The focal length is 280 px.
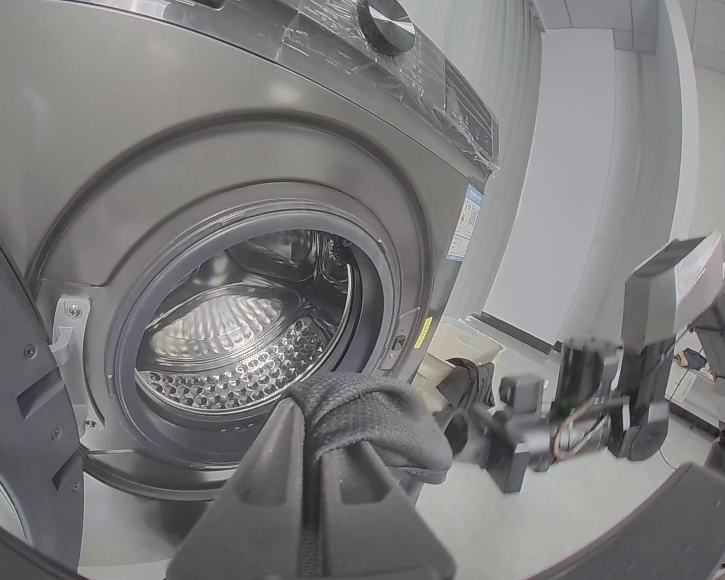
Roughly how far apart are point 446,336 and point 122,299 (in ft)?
3.495

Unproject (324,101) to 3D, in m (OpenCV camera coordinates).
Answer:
(-0.024, -0.145, 0.182)

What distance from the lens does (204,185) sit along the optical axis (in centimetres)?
16.0

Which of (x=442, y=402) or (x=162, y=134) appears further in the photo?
(x=442, y=402)

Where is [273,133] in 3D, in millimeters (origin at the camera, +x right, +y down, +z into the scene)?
(-63, -116, 177)

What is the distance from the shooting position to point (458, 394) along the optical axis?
67.7cm

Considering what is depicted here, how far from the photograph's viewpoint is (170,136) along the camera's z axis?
127mm

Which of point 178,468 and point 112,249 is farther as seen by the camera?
point 178,468

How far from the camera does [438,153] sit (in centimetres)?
30.3

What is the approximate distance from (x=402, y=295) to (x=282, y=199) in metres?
0.231

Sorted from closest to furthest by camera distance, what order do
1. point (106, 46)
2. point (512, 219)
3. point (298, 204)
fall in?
point (106, 46) < point (298, 204) < point (512, 219)

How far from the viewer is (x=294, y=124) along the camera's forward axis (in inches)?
7.19

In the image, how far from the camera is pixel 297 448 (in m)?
0.064

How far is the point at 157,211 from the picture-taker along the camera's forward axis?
145mm

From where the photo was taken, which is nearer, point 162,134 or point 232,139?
point 162,134

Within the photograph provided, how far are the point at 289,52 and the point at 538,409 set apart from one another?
1.201ft

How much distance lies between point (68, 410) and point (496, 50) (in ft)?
7.272

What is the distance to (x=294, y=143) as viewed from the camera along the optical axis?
0.193m

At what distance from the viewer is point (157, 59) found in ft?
0.316

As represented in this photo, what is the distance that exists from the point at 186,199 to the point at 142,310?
0.088 m

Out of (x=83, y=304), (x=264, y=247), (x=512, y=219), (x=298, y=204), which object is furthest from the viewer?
(x=512, y=219)

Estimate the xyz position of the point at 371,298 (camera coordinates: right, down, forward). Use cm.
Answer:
(1.2, 1.1, 37.0)

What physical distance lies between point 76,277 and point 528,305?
2.729 m
